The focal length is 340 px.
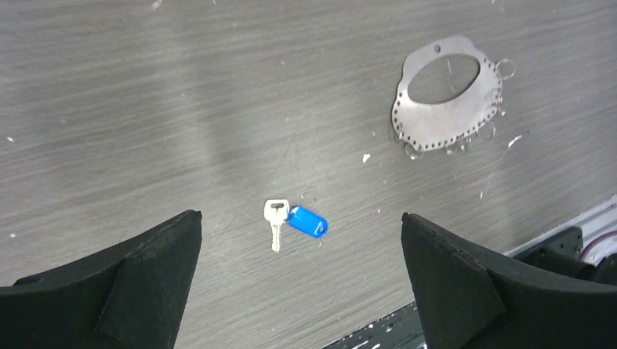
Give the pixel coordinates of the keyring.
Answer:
(444, 121)

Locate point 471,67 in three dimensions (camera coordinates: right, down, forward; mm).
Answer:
(198, -130, 410)

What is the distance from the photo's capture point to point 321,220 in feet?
1.142

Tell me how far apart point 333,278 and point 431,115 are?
0.217 metres

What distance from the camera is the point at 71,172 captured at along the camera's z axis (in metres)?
0.265

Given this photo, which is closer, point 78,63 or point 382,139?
point 78,63

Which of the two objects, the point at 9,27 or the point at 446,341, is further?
the point at 9,27

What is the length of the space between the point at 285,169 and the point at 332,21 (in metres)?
0.153

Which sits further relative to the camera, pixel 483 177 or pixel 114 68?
pixel 483 177

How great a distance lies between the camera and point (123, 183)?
280 millimetres

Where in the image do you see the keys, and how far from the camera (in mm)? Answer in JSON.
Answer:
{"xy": [295, 220], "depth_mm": 337}

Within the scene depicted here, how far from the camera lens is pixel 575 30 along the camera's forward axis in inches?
18.74

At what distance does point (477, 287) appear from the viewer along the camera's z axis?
0.274ft

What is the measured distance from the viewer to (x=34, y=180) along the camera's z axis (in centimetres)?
25.6

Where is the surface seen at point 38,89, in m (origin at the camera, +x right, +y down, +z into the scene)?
(-0.203, -0.064, 0.251)

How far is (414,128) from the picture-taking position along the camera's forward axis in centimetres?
38.7

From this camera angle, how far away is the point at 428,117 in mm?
393

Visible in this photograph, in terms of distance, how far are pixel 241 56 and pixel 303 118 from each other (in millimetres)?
80

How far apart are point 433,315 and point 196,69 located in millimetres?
266
